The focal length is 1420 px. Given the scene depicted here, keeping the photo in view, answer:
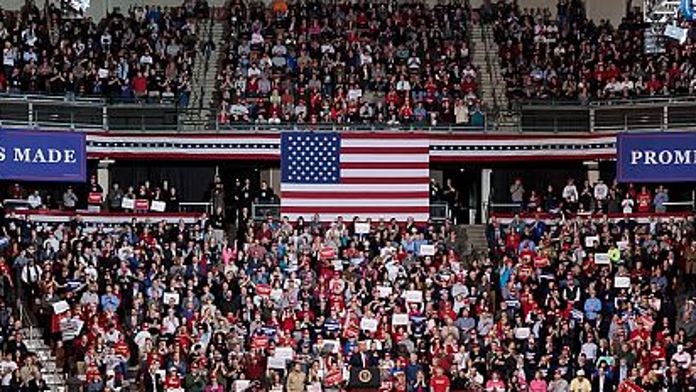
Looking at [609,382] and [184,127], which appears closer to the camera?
[609,382]

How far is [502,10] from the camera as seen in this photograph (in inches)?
1823

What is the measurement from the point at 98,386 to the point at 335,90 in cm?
1379

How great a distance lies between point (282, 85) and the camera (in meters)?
42.2

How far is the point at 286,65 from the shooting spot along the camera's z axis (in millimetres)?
43017

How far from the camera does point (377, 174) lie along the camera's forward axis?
39335 millimetres

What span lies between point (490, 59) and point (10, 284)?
56.5ft

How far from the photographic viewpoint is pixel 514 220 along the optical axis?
128ft

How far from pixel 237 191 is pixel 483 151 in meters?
7.96

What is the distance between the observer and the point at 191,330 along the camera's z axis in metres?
33.9

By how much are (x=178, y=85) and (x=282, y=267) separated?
27.5ft

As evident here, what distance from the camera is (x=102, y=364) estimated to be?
32253mm

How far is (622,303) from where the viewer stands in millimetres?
34804

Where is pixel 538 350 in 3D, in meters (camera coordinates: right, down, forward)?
(4.56, 3.71, 34.01)

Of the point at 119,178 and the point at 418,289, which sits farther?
the point at 119,178

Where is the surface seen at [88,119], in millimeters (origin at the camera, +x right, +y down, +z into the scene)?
(-7406, -2191, 40931)

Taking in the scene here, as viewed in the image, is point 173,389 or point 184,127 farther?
point 184,127

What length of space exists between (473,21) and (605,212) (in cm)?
952

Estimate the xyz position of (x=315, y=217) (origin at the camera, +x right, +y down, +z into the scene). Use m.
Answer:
(-0.90, 0.58, 38.93)

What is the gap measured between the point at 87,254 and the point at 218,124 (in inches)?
268

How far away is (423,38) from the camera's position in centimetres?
4430
